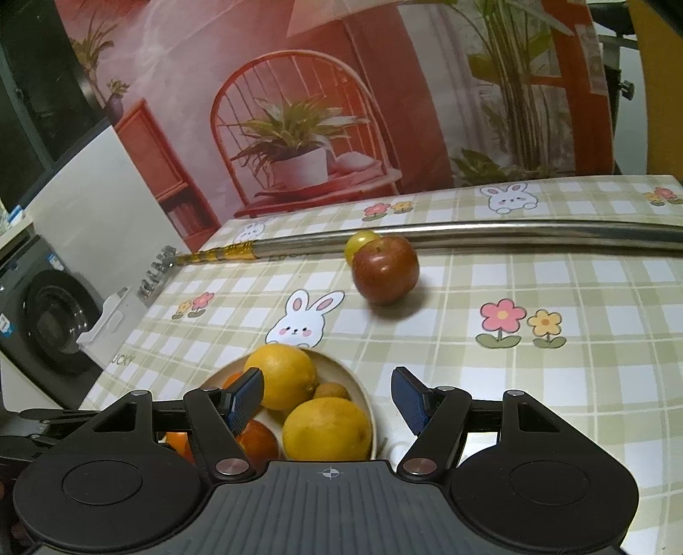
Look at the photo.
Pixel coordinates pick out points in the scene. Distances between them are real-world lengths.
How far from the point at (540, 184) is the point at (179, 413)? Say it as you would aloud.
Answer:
Nineteen inches.
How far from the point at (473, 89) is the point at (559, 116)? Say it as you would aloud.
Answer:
Seven inches.
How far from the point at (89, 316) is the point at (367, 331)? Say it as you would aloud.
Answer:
Fifty-nine inches.
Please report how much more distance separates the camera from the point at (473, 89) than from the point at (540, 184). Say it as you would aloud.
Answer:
Four inches.
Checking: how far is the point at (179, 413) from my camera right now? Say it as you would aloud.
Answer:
Three inches.
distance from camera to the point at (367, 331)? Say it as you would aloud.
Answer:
Twelve inches.
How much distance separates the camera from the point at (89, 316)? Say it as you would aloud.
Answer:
Forty-eight inches.
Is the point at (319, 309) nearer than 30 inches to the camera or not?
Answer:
Yes.
